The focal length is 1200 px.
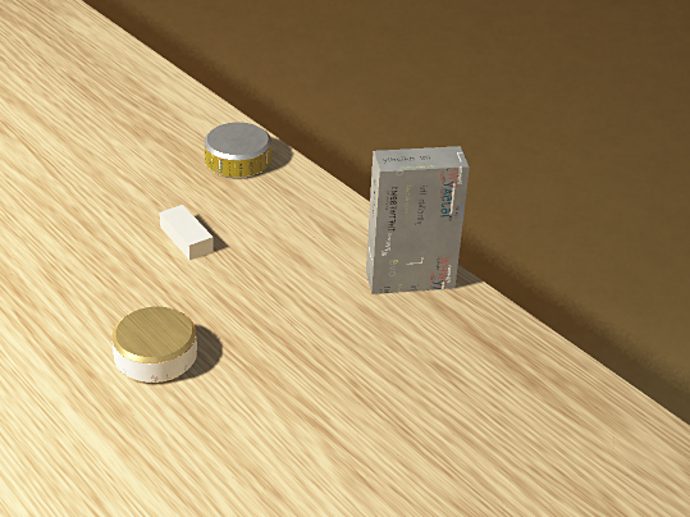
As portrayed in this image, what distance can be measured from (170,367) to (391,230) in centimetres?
27.4

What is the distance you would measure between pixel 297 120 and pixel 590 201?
0.735m

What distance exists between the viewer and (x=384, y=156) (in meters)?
1.252

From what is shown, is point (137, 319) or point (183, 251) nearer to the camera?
point (137, 319)

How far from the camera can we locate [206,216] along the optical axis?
1435 millimetres

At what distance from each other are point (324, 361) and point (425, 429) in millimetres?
135

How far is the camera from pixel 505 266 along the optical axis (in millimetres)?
2509

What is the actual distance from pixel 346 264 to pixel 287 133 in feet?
5.070

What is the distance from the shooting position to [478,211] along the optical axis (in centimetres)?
265.9

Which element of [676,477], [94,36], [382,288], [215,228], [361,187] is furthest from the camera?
[361,187]

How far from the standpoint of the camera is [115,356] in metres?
1.213

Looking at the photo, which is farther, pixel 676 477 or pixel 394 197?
pixel 394 197

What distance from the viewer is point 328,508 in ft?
3.593

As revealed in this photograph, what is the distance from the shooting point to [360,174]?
2756 millimetres

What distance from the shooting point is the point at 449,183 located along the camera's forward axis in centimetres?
125.4

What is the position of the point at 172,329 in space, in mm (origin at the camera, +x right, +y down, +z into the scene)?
(-176, 72, 1224)

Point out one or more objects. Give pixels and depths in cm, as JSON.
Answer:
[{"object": "block", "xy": [186, 232], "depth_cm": 137.4}, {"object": "can", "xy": [154, 344], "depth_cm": 120.5}, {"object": "box", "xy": [415, 219], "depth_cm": 127.7}]

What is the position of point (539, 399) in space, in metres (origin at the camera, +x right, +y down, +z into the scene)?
(0.195, 0.142, 1.214)
